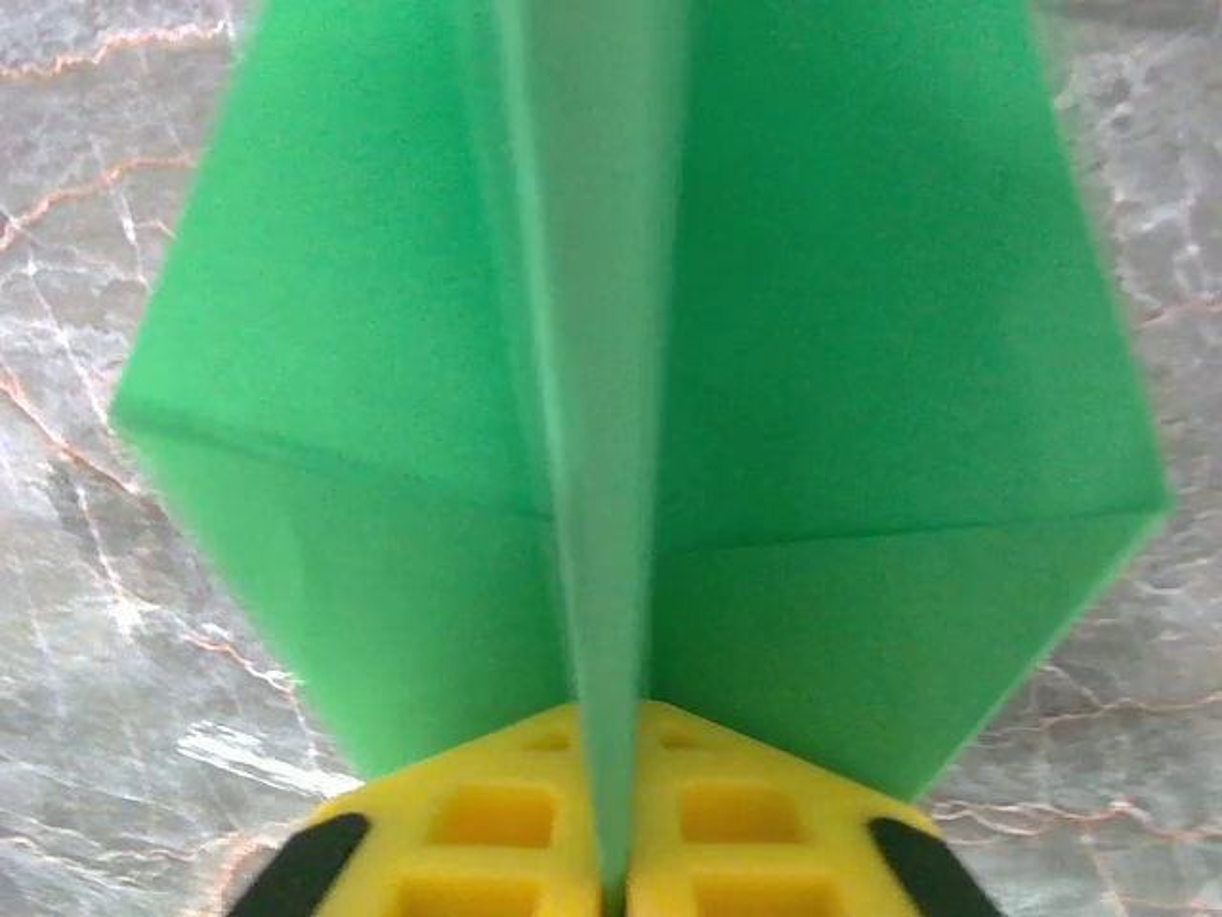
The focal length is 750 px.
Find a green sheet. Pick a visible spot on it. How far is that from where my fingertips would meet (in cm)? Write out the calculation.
Where the fingertips would meet: at (621, 733), depth ~ 9.3 cm
Green sheet: at (604, 354), depth ~ 8.0 cm
Ahead = object depth - fingertip depth = 8.0 - 9.3 = -1.3 cm
Right of the fingertips ~ -0.2 cm
Down from the fingertips ~ -4.6 cm
Distance = sqrt(ahead**2 + right**2 + down**2) = sqrt((-1.3)**2 + (-0.2)**2 + (-4.6)**2) = 4.8 cm
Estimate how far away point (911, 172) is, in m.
0.071
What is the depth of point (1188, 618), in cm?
7.9
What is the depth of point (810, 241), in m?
0.074
